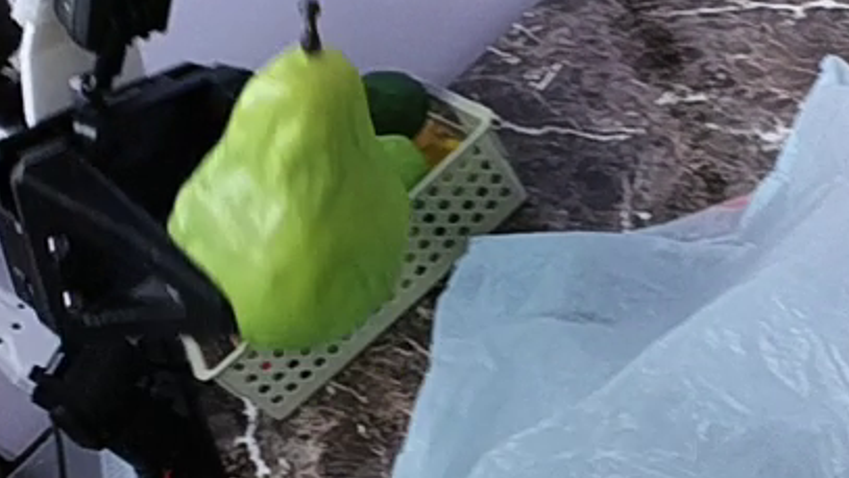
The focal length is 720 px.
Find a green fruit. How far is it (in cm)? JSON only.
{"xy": [288, 211], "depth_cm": 19.2}
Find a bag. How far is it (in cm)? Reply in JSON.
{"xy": [804, 366], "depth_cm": 18.2}
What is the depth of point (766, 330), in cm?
19.2
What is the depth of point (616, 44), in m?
0.638
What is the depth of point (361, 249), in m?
0.206
